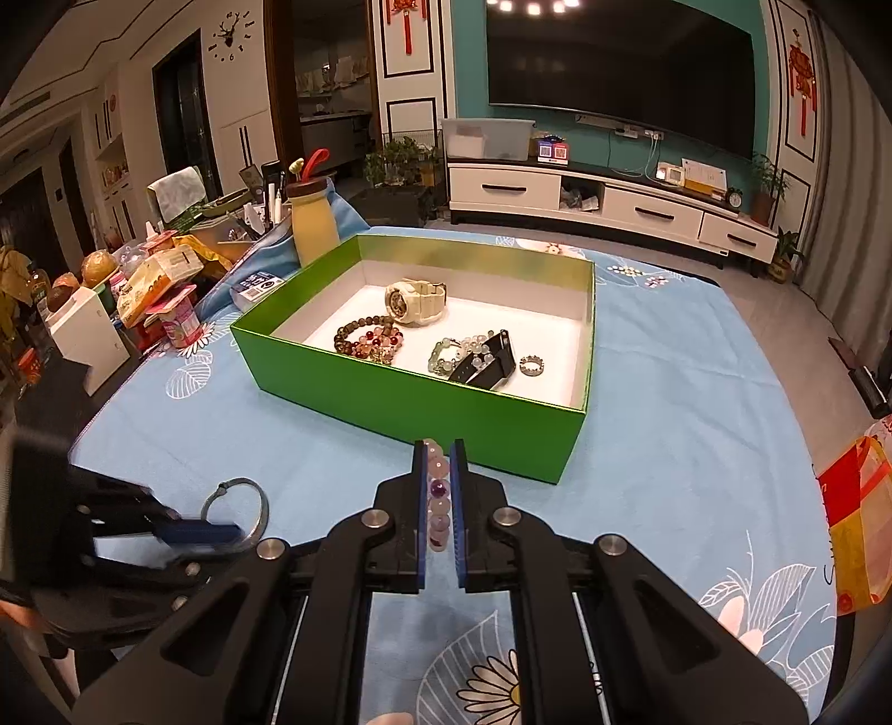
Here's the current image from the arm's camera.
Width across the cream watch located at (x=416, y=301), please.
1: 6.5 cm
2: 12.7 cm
1
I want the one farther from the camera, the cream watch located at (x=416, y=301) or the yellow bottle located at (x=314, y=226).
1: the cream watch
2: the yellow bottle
2
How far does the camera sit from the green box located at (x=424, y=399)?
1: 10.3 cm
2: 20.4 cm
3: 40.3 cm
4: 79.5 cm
2
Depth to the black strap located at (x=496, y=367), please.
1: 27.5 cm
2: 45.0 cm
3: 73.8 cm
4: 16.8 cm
1
